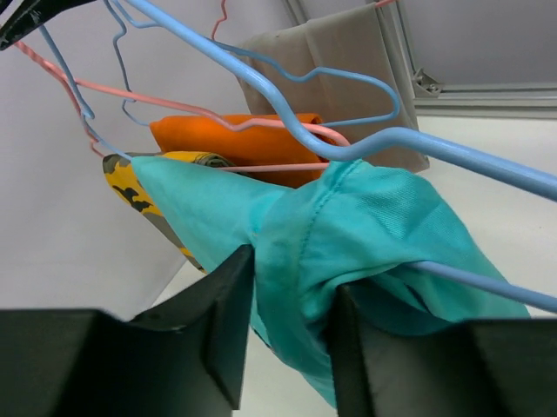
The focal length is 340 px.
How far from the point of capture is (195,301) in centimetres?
8.6

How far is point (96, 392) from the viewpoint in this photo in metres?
0.038

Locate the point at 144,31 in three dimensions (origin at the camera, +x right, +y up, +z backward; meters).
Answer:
(-0.233, 0.298, -0.565)

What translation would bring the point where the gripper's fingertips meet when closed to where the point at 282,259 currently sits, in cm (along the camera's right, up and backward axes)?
(-0.1, 0.3, 3.9)

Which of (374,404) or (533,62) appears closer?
(374,404)

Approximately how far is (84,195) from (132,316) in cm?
27.0

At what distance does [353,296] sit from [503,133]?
1.871 ft

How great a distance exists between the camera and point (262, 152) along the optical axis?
31.3 cm

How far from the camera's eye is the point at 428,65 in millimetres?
667

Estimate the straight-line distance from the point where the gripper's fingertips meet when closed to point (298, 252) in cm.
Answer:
4.4

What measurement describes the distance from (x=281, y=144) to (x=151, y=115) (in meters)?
0.418

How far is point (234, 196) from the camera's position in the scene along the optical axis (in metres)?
0.165

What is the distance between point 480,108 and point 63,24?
666 millimetres

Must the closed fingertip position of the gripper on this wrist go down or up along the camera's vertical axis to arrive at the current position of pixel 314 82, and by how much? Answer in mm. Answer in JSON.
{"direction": "up", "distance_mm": 170}

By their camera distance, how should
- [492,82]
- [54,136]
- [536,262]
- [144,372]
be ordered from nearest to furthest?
1. [144,372]
2. [536,262]
3. [54,136]
4. [492,82]

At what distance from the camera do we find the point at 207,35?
65.0cm

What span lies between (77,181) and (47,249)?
0.124 m

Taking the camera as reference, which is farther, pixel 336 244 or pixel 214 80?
pixel 214 80

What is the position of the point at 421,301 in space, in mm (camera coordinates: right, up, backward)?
(44, -29, -107)

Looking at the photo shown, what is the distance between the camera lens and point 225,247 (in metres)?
0.166

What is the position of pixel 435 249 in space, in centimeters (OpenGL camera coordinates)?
(4.5, -1.2, -9.9)

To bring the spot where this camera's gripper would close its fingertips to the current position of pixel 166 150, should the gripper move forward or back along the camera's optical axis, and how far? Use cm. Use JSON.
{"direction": "forward", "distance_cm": 28.9}

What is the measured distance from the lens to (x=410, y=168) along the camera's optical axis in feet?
1.438

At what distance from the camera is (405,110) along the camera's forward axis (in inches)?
14.94

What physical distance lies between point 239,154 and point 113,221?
40.1 cm

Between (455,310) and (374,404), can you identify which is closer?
(374,404)

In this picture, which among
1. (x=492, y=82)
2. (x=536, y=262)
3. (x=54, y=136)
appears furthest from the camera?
(x=492, y=82)
